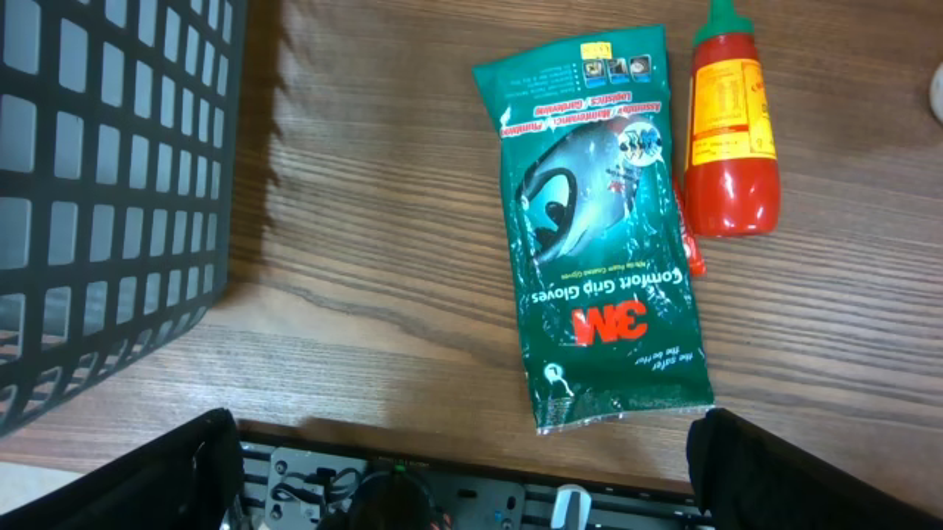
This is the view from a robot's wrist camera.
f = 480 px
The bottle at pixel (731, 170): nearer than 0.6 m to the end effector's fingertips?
yes
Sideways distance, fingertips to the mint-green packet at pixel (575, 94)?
Best guess: 0.07 m right.
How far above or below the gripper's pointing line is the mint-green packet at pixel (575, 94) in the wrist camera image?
Roughly 0.03 m up.
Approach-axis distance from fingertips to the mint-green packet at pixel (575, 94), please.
It's 0.29 m.
